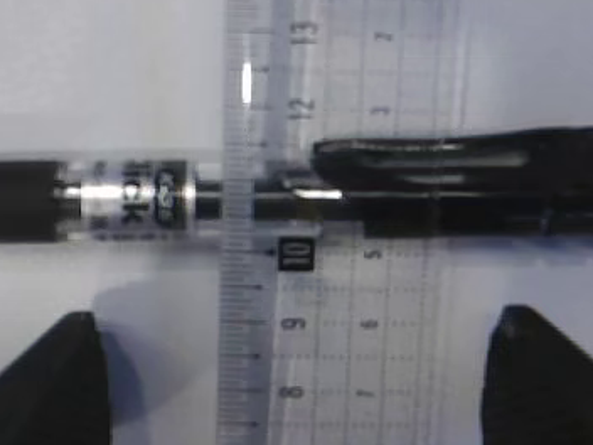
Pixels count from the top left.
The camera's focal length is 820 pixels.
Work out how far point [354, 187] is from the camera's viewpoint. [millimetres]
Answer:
roughly 119 millimetres
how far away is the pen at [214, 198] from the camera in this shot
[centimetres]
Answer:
roughly 11.9 centimetres
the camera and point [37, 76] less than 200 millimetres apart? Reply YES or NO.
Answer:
YES
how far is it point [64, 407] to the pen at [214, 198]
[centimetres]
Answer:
roughly 3.5 centimetres
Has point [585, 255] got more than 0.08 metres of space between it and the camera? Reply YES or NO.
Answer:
YES
